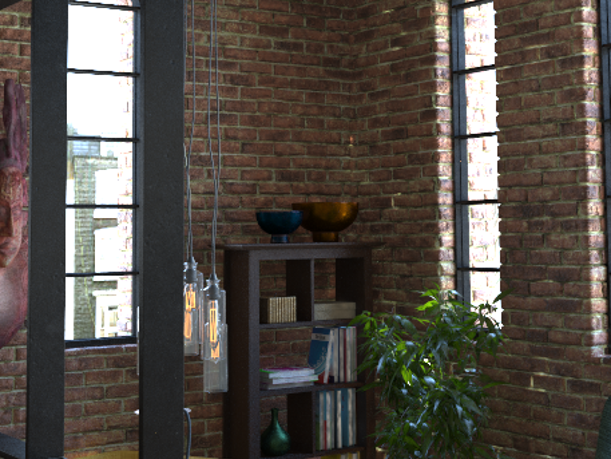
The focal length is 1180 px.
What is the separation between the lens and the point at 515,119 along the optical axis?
5085 mm

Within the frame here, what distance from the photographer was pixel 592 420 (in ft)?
15.6

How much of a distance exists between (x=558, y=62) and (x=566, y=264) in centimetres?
84

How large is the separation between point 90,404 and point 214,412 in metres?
0.64

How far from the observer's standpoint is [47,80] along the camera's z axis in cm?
161

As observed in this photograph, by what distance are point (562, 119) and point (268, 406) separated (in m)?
2.03

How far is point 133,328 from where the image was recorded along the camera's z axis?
555 centimetres

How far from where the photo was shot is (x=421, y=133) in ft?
18.4

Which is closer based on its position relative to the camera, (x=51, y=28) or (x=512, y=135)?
(x=51, y=28)

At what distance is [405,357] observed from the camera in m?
4.79

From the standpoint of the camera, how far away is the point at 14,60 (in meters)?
5.09

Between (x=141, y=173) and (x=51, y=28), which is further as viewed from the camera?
(x=51, y=28)

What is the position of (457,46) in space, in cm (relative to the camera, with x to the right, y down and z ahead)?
(73, -88, 560)

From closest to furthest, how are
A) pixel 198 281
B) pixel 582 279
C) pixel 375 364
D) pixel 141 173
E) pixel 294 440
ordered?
pixel 141 173 → pixel 198 281 → pixel 582 279 → pixel 375 364 → pixel 294 440

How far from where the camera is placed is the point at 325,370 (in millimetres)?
5656

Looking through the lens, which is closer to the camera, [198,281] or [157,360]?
[157,360]

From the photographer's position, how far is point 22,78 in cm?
511

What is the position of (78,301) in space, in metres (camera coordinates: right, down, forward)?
(-1.03, 0.32, 5.40)

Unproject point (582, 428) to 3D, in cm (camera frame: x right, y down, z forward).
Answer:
(111, 79, 483)

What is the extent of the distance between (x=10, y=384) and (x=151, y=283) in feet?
13.0

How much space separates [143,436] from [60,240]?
0.41 meters

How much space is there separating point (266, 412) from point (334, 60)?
1798 millimetres

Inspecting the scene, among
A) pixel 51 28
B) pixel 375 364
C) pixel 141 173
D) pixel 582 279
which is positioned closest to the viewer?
pixel 141 173
